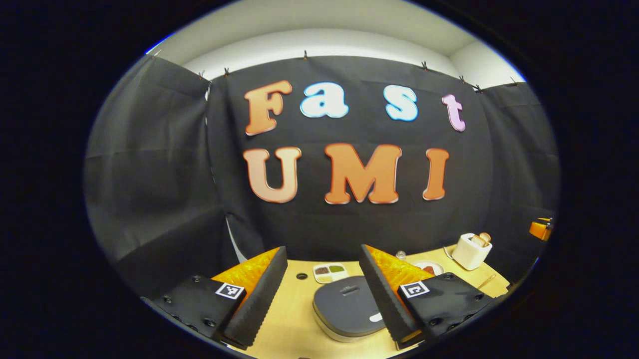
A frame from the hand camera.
Would you say point (386, 142) or point (236, 272) is farther from the camera?
Answer: point (386, 142)
Please compute the straight-line distance between point (386, 142) and point (341, 265). In centimeters, please.
Answer: 73.9 cm
Please tell me the depth of point (200, 146) as seen from the camera. In centimeters, please.
Answer: 69.5 cm
Relative to the camera, is point (186, 165) farther off than point (392, 233)?
Answer: no
So how far away from us is point (397, 121) in this picture in centimeters?
Answer: 66.7 cm
distance from camera to point (341, 265) in centimeters?
Answer: 72.8 cm
